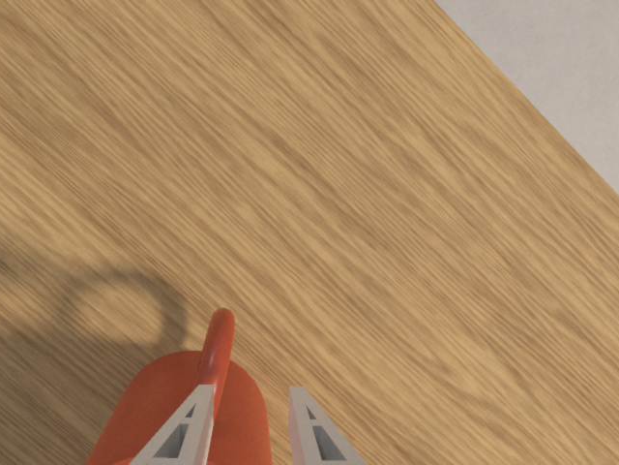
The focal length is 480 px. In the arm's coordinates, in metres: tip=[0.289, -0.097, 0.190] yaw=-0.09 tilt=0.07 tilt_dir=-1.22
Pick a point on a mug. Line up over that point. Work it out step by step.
Mug: at (170, 389)
Spot straight below the gripper: (247, 308)
Offset right in the picture ≈ -0.032 m
Offset up in the picture ≈ -0.022 m
Picture right, in the arm's axes = (cos(yaw), sin(yaw)) = (cos(-0.09), sin(-0.09)) = (0.996, -0.090)
Picture up, in the arm's axes = (-sin(yaw), cos(yaw)) = (0.090, 0.996)
Move = offset right · picture right + offset up · picture up = -0.032 · (0.996, -0.090) + (-0.022) · (0.090, 0.996) = (-0.034, -0.019) m
New position = tip + move = (0.289, -0.097) + (-0.034, -0.019) = (0.255, -0.116) m
Distance to move = √((-0.034)² + (-0.019)²) = 0.039 m
Lined up before moving (within 0.02 m)? 0.039 ≥ 0.02, so no
